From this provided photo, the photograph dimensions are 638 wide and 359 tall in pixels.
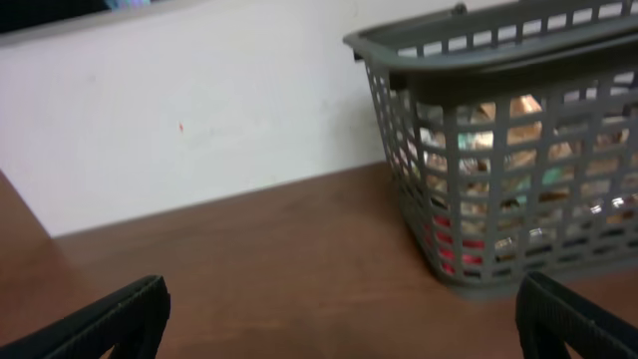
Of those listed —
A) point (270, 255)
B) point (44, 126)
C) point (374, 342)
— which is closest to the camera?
point (374, 342)

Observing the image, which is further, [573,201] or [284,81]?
[284,81]

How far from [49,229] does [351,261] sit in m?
0.661

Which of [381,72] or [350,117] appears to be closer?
[381,72]

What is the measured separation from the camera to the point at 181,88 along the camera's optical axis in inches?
22.95

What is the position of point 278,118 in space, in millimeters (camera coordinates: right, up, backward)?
(-82, 119, -625)

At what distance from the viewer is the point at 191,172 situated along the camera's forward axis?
65.6cm

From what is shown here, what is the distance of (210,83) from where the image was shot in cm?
58.4

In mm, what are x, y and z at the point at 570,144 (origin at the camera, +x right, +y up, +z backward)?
(199, 29, -255)

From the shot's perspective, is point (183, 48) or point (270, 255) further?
point (183, 48)

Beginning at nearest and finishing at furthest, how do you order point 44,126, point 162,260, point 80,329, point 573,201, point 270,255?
point 80,329
point 573,201
point 270,255
point 162,260
point 44,126

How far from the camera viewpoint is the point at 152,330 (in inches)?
3.44

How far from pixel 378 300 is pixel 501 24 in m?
0.410

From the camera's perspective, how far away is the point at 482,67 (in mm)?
194

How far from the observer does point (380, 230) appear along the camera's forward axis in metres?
0.493

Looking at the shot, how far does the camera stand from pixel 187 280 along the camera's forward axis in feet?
1.577

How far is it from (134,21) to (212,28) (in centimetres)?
12.7

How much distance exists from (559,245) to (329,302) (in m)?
0.252

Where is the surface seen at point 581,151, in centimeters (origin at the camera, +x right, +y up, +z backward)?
(20.5, 2.3, -25.2)

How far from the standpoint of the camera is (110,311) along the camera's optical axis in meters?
0.071

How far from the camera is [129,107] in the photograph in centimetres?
58.8

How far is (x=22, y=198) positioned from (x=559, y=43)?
2.874 feet

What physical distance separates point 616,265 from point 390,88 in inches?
12.96
